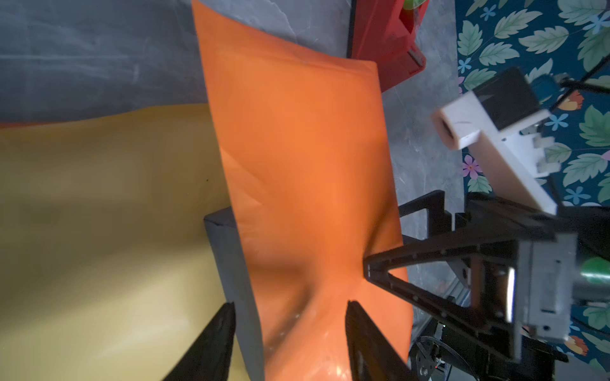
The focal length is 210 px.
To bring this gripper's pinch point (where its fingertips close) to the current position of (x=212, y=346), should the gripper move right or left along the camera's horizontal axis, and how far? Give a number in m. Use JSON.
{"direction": "left", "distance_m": 0.027}

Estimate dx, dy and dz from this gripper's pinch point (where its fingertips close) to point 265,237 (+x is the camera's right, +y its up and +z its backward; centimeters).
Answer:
(-1.4, 3.1, -0.3)

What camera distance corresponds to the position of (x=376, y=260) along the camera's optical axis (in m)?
0.13

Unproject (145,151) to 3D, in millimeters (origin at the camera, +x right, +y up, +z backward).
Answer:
(-92, 23, -130)

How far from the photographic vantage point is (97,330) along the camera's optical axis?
11.5 cm

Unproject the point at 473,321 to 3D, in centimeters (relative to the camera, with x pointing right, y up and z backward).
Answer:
(9.1, -6.3, -10.9)

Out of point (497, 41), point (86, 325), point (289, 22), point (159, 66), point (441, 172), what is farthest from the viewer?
point (497, 41)

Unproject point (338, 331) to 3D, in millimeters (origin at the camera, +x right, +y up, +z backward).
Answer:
(26, -79, -128)

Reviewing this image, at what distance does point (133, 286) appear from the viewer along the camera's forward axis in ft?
0.41

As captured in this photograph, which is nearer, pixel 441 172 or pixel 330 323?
pixel 330 323

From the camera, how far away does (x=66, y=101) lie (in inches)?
4.34

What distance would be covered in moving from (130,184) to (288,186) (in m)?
0.10

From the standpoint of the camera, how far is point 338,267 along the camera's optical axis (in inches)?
5.02

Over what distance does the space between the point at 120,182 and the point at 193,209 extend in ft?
0.14

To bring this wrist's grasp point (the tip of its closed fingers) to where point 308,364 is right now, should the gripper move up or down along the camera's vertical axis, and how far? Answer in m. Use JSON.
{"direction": "down", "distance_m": 0.037}

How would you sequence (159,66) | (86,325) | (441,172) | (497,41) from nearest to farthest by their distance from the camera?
(86,325), (159,66), (441,172), (497,41)

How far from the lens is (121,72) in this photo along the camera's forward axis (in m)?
0.12

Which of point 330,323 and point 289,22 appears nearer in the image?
point 330,323

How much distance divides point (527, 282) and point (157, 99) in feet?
0.70

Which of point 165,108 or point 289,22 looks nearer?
point 165,108

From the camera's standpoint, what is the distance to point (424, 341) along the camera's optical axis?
13.74 inches

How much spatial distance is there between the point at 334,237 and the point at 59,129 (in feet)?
0.51

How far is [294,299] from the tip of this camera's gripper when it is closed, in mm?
12

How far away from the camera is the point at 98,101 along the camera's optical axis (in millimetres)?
118

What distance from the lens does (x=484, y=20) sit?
0.51 meters

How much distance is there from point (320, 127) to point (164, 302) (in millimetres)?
139

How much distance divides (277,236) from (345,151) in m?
0.07
